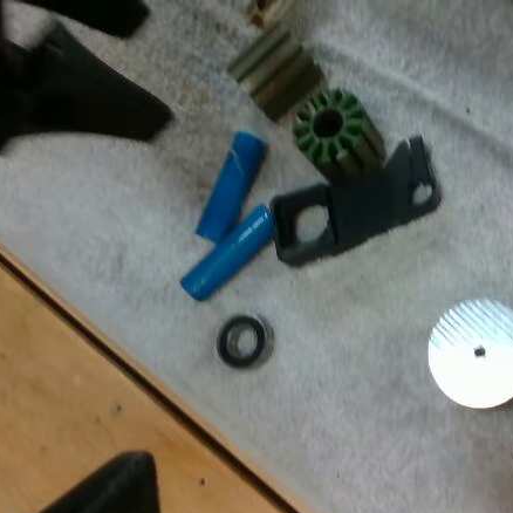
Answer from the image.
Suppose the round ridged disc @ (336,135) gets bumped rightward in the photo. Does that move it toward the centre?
No
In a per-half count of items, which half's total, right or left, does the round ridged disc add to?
Right
